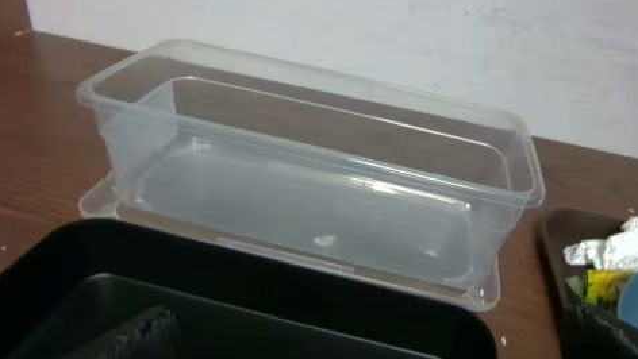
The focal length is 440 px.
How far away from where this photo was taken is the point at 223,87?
0.415m

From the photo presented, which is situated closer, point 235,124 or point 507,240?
point 507,240

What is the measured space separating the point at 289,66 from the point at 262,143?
0.131 m

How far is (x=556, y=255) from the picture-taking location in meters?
0.366

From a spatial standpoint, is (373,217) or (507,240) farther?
(507,240)

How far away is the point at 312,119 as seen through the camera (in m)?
0.408

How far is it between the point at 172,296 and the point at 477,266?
8.34 inches

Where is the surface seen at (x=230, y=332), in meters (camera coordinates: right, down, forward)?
(-0.054, 0.095, 0.281)

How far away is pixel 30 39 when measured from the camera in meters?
0.645

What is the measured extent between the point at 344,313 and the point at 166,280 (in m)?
0.119

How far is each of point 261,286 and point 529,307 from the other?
0.203 m

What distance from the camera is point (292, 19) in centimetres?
57.8

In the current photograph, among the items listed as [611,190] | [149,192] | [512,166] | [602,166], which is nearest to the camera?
[512,166]

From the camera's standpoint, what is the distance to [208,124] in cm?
29.5

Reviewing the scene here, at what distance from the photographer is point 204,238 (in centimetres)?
34.9

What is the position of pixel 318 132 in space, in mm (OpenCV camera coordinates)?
(0, -44, 413)

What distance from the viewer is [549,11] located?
19.72 inches

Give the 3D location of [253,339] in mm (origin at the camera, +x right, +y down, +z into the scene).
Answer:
(-40, 99, 279)

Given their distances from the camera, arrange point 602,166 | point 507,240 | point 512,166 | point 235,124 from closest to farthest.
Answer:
1. point 512,166
2. point 507,240
3. point 235,124
4. point 602,166

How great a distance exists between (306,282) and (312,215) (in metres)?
0.059

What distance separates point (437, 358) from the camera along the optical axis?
27.4cm

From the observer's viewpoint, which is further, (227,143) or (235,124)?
(235,124)

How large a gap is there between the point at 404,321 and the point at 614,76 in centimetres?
46.6
